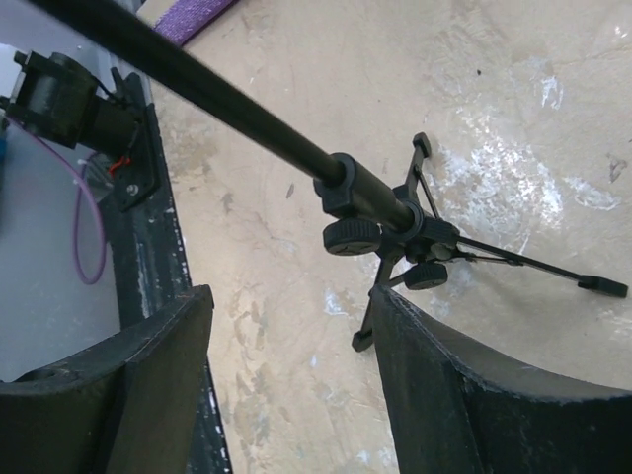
farther one between the surface at (483, 265) and the surface at (101, 255): the surface at (101, 255)
farther one between the surface at (283, 363) and the surface at (591, 292): the surface at (283, 363)
farther one between the surface at (85, 426) and the surface at (275, 81): the surface at (275, 81)
depth to the surface at (274, 140): 13.0 cm
the surface at (275, 81) to the surface at (101, 255) dist: 29.5 cm
